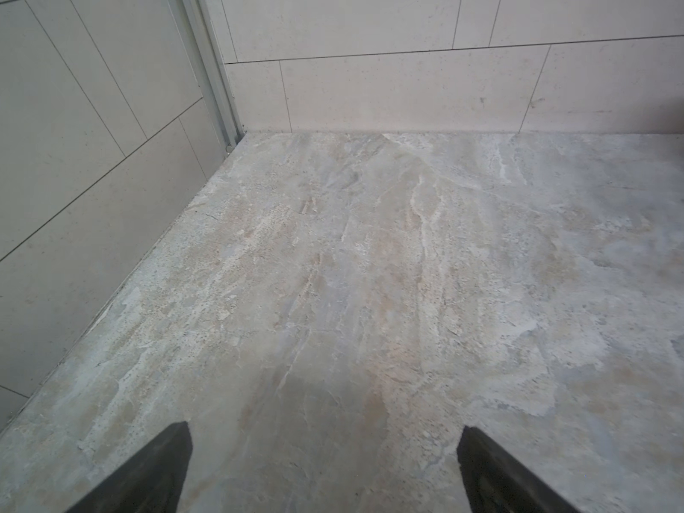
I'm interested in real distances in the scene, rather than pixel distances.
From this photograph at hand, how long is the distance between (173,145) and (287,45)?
0.181m

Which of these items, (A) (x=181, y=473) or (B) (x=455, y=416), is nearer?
(A) (x=181, y=473)

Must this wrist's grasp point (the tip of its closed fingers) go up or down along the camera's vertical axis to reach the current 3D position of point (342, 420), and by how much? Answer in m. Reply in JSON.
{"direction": "down", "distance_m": 0.034}

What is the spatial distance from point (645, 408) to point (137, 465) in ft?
0.745

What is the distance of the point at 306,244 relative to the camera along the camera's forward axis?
0.253 m

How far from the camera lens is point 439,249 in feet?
0.777

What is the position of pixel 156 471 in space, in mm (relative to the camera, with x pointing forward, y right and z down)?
(67, -46, 49)

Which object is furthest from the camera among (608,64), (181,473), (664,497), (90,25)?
(608,64)

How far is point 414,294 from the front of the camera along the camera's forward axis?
0.209 metres

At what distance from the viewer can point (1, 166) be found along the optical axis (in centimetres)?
19.4

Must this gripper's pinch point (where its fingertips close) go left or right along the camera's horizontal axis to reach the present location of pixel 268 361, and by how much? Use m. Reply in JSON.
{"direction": "left", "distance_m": 0.045}

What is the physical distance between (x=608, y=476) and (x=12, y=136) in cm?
40.8

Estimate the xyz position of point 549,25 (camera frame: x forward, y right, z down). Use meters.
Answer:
(0.302, 0.208, -0.218)

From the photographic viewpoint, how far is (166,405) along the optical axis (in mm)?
171

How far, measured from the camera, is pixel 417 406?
0.161 meters

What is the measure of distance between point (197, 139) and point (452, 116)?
1.075 ft

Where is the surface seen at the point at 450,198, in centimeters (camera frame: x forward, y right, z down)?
(28.0, 10.3, -5.2)

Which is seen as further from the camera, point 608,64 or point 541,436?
point 608,64

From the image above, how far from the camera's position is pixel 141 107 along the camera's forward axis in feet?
0.966

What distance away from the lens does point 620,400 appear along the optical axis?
0.515 feet

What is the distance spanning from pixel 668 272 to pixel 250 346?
0.292 m

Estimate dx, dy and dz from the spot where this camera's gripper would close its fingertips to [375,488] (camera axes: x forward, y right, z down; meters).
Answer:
(0.044, 0.020, 0.054)

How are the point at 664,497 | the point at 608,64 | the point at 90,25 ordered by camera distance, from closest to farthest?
1. the point at 664,497
2. the point at 90,25
3. the point at 608,64

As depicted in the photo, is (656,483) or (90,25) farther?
(90,25)

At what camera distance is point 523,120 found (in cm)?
36.1

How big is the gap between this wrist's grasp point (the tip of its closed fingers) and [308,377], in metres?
0.085

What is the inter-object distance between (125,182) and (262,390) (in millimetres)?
246
